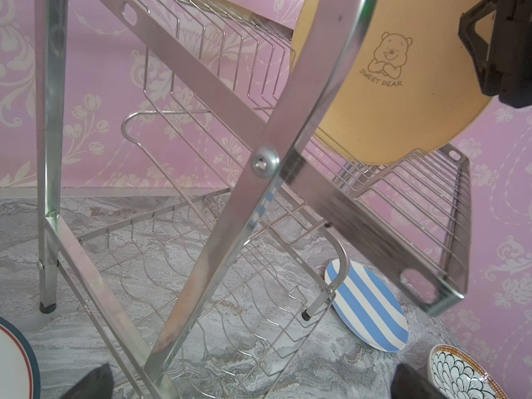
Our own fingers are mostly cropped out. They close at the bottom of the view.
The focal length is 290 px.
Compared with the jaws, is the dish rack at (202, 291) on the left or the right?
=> left
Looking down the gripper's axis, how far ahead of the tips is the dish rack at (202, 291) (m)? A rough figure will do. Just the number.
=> 0.04
